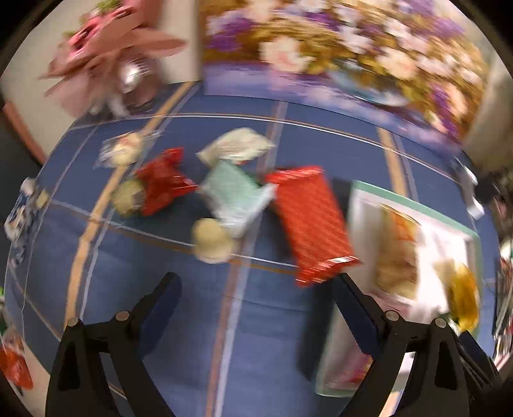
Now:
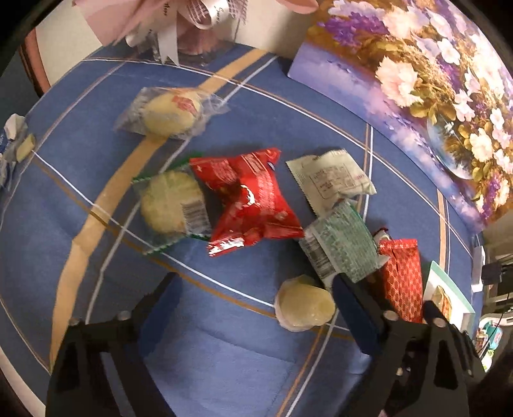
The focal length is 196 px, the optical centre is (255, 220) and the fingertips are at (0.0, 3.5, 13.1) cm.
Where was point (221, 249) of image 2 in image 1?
[148, 211]
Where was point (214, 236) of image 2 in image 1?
[145, 206]
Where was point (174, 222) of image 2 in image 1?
[128, 204]
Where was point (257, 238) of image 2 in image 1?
[167, 202]
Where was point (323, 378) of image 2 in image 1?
[257, 312]
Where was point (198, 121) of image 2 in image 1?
[141, 149]
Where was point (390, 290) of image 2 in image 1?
[289, 222]
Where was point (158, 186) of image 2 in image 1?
[120, 189]
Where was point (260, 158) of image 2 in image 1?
[161, 156]
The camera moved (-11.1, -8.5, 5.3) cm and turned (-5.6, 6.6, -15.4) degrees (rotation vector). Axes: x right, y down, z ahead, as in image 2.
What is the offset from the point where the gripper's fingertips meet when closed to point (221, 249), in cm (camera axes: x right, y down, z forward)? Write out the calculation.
Match in image 1: (148, 211)
Lens distortion: too large to triangulate
Estimated depth ≈ 13.2 cm
Right of the camera = (x - centre x) × depth / focal length = (221 - 255) × 13.2 / 196 = -2.3 cm
Down from the camera = (y - centre y) × depth / focal length = (249 - 220) × 13.2 / 196 = 2.0 cm
Offset = (right, down, depth) - fingertips = (-2.3, 2.0, 13.2) - (0.0, 3.5, 13.1) = (-2.3, -1.5, 0.1) cm
Between the fingers? maybe
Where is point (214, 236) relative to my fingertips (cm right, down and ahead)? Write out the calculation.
Match in image 1: (145, 206)
Lens distortion: too large to triangulate
Estimated depth ≈ 12.9 cm
Right of the camera = (x - centre x) × depth / focal length = (214 - 255) × 12.9 / 196 = -2.7 cm
Down from the camera = (y - centre y) × depth / focal length = (236 - 220) × 12.9 / 196 = 1.1 cm
Offset = (right, down, depth) - fingertips = (-2.7, 1.1, 12.9) - (0.0, 3.5, 13.1) = (-2.7, -2.4, -0.2) cm
Between the fingers? no
